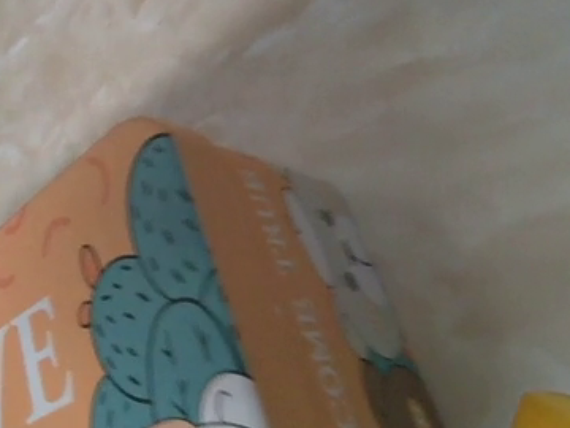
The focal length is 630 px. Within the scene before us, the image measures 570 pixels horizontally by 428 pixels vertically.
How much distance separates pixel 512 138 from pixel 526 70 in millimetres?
17

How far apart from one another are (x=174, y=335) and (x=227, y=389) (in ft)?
0.05

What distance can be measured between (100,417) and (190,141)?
0.06 metres

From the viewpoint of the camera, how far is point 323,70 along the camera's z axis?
0.623 ft

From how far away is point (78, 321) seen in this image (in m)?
0.13

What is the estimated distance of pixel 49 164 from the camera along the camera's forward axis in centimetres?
26.1

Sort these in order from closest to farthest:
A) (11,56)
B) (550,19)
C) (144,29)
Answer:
(550,19), (144,29), (11,56)

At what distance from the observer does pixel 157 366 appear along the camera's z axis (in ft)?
0.38

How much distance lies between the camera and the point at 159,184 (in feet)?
0.40

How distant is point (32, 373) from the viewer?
135mm

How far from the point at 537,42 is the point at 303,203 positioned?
68mm

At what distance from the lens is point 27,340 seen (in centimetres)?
13.8

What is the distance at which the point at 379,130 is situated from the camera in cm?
17.8

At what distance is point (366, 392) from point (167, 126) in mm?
69

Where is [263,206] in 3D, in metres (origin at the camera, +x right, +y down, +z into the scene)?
(-0.005, -0.002, 0.138)

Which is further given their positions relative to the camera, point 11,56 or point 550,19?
point 11,56

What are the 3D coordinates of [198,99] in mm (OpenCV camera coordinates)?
(-31, -41, 217)

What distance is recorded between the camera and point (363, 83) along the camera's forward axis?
0.18 meters

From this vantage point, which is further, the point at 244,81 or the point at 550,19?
the point at 244,81

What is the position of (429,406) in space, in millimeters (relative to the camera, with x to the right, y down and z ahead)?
(34, 46, 158)

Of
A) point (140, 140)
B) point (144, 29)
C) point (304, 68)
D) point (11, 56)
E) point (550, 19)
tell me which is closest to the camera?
point (140, 140)

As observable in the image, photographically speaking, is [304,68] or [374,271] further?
[304,68]

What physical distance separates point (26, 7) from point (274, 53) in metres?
0.16
